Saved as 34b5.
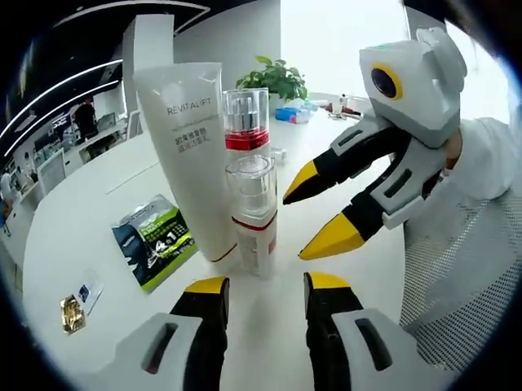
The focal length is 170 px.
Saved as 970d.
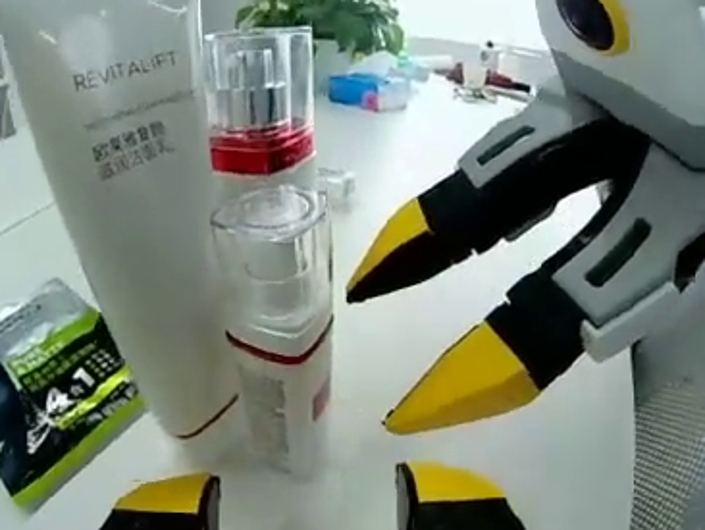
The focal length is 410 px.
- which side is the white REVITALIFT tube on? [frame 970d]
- left
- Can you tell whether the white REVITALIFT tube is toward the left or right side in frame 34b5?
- left
